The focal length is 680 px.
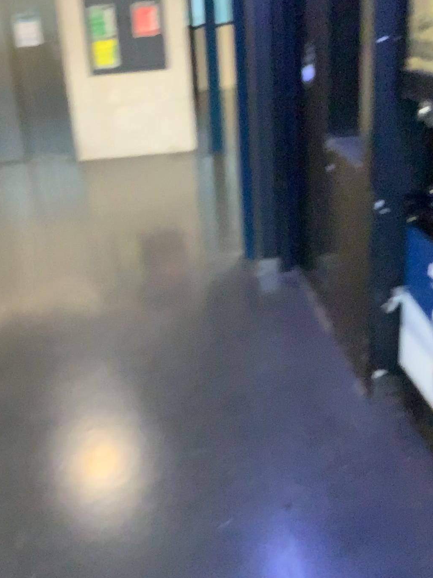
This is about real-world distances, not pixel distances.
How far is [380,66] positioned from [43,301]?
225cm

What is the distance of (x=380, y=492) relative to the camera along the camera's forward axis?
82.7 inches

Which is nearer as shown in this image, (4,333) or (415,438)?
(415,438)

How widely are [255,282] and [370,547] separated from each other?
2.00 meters

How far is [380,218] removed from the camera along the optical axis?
2273 millimetres

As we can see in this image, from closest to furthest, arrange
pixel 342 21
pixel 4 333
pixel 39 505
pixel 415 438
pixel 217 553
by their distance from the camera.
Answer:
pixel 217 553 → pixel 39 505 → pixel 415 438 → pixel 342 21 → pixel 4 333

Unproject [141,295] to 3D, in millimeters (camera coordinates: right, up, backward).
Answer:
(-403, -34, -3672)

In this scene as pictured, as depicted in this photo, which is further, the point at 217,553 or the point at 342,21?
the point at 342,21

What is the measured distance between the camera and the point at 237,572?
6.01 feet

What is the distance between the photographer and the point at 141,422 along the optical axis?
252 centimetres

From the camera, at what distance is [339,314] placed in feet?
8.66

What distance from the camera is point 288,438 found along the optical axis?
7.81 feet

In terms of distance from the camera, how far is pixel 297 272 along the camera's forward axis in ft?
12.3

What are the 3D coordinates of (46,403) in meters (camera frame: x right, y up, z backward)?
(-0.67, -0.45, -2.68)

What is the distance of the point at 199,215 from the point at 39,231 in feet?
3.80

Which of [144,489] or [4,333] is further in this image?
[4,333]

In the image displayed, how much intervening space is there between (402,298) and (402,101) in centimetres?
62

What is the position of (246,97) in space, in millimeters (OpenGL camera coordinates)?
(149, 946, -3367)

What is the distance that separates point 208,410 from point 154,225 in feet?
8.20

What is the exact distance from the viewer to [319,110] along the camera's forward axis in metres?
2.76

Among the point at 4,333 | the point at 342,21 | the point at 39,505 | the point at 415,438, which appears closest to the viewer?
the point at 39,505

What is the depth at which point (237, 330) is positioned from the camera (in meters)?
3.21

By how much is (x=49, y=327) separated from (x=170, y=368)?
31.2 inches
